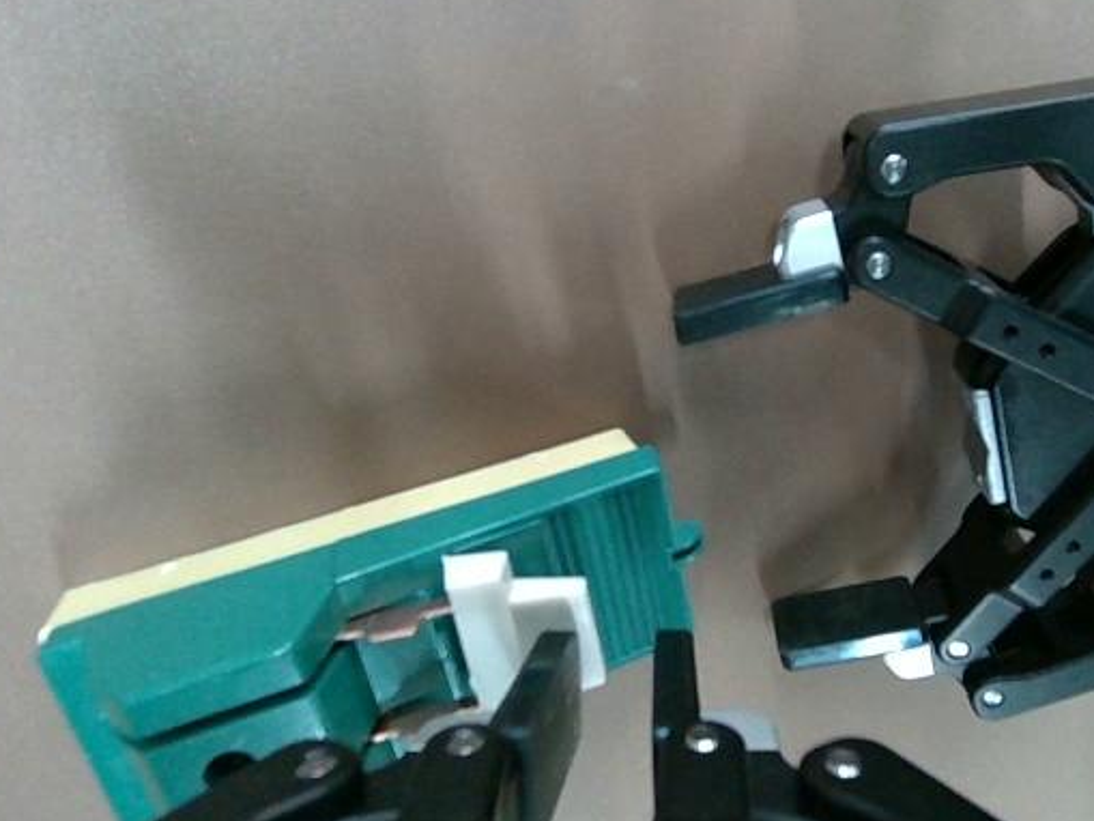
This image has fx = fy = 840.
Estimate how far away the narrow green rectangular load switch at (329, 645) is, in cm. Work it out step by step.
Real size ≈ 12.1 cm
Edge pixels: (69, 722), (700, 536)
Apparent size = sqrt((700 - 69)^2 + (722 - 536)^2) = 658 px
Distance from the camera = focal length * real size / apparent size = 840 * 12.1 / 658 = 15.4 cm
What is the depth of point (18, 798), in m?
0.17
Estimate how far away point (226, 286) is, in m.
0.16
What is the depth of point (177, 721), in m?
0.14
